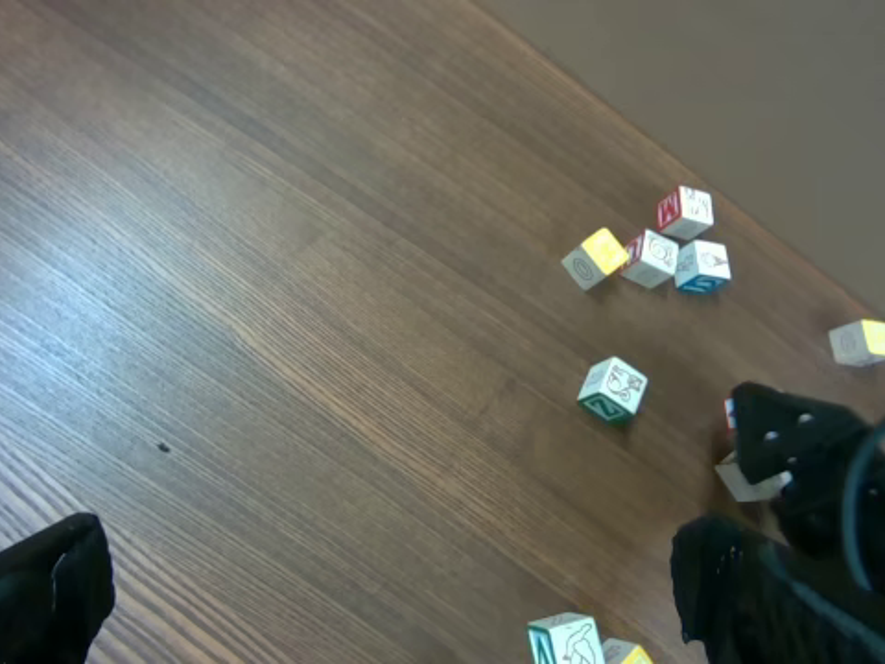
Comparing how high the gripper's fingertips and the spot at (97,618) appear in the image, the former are higher.
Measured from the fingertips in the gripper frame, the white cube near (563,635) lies 0.09m to the right, 0.23m down and 0.16m forward.
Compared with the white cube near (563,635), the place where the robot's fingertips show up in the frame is higher.
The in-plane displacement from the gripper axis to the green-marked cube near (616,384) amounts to 0.14m to the right and 0.14m down.
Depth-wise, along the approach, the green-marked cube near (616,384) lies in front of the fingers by 0.28m.
